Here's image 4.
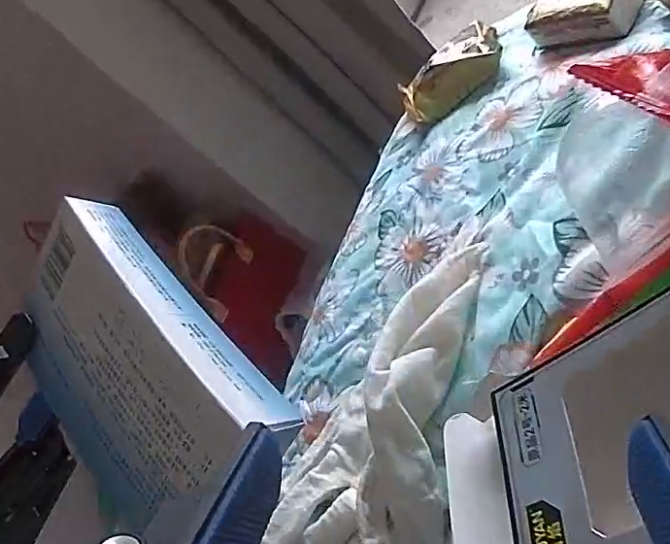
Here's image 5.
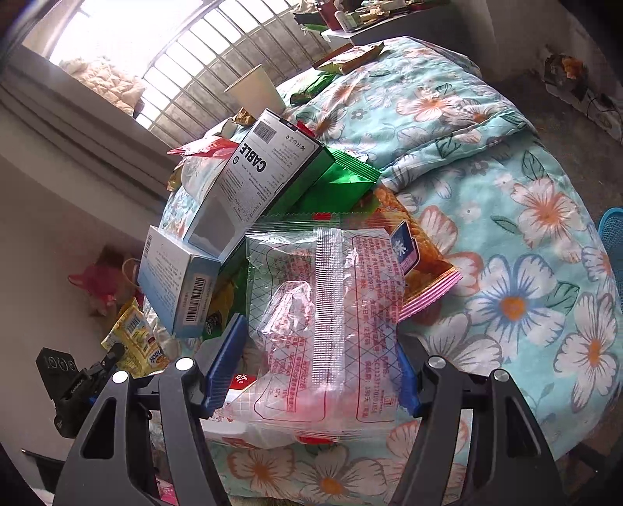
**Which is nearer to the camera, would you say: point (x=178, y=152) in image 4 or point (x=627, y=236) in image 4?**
point (x=627, y=236) in image 4

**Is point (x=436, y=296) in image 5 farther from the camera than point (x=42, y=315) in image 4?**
No.

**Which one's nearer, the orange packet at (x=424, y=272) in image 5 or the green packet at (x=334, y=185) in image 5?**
orange packet

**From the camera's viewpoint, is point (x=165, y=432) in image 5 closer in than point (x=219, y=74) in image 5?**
Yes.

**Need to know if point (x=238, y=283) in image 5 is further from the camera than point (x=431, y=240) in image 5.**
Yes.

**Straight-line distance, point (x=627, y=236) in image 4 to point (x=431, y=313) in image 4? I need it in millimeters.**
143

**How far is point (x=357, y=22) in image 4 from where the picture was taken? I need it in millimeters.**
1266

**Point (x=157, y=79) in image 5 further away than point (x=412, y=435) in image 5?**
Yes.

